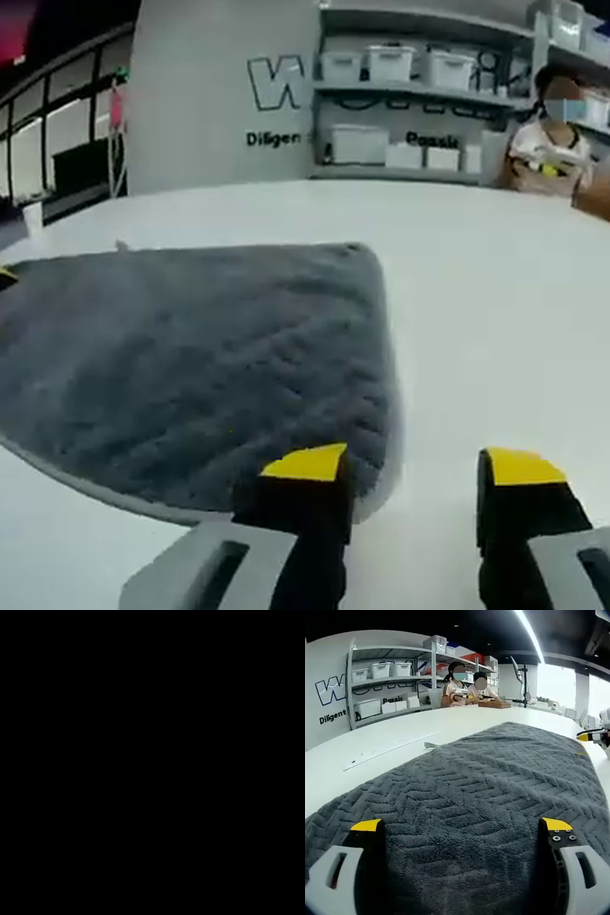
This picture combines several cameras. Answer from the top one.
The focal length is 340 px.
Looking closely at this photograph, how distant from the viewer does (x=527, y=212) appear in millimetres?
623

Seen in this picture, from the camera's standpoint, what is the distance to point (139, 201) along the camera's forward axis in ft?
3.16

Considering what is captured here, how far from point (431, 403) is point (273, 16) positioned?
10.107ft

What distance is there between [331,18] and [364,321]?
2.47 meters

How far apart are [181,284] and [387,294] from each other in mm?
195

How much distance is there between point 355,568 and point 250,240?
1.351ft

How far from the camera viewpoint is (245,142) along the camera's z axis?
8.526 ft

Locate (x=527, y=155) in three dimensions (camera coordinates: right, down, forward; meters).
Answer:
(0.763, -0.551, 0.950)

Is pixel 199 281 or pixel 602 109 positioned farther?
pixel 602 109

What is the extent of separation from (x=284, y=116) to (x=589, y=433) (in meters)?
2.85

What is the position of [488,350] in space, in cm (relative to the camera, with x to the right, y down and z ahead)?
(11.6, 3.1, 19.6)

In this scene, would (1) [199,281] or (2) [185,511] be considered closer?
(2) [185,511]

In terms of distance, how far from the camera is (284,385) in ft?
0.59

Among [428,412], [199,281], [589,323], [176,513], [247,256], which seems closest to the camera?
[176,513]

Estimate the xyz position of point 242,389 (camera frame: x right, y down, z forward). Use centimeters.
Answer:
(-3.5, 4.5, 18.1)

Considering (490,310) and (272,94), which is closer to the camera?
(490,310)

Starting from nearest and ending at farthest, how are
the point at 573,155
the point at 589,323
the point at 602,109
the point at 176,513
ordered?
the point at 176,513, the point at 589,323, the point at 573,155, the point at 602,109

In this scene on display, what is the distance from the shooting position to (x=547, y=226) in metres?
0.51

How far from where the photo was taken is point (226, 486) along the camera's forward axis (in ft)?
0.41

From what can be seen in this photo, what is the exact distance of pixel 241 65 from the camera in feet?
7.53

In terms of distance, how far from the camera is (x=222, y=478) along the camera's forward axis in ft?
0.42

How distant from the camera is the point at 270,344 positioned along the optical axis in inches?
8.56

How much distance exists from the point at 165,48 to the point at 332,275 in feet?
10.28
